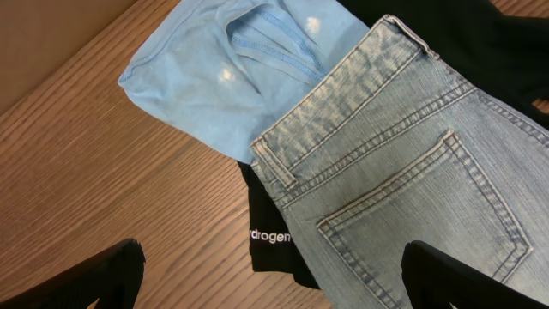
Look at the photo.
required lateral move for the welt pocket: right
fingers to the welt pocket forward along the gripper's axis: 11 cm
